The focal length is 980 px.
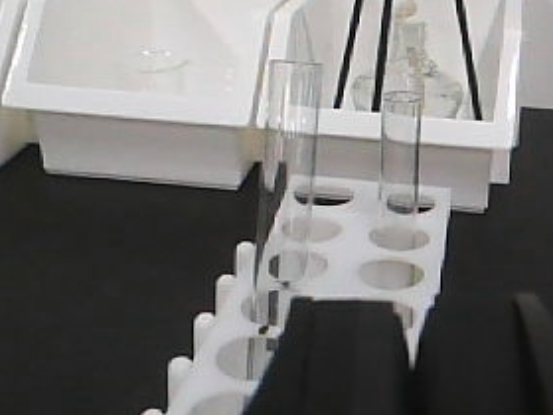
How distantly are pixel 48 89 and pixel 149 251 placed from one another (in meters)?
0.130

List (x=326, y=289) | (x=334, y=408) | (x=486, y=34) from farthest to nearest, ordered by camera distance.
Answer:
(x=486, y=34) > (x=326, y=289) > (x=334, y=408)

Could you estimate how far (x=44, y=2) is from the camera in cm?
63.6

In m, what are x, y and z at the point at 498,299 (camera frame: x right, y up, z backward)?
(0.116, -0.049, -0.513)

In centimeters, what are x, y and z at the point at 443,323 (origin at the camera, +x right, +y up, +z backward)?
(1.9, -1.3, -11.0)

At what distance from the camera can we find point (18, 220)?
0.600 metres

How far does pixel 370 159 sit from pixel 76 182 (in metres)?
0.190

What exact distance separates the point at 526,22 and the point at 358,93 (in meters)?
0.177

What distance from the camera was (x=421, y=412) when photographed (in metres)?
0.095

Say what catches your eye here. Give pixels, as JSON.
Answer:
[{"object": "rack", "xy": [336, 289]}, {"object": "test tube", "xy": [285, 200]}]

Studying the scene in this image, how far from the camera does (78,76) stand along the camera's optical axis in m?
0.678

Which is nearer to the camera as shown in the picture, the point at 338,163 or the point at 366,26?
the point at 338,163

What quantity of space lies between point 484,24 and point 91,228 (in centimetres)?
34.5

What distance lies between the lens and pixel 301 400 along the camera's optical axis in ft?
0.312

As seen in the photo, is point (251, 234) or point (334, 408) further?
point (251, 234)

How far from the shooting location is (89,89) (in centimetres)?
61.1

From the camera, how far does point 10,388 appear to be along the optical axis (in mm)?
451

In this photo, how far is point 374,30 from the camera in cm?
66.6
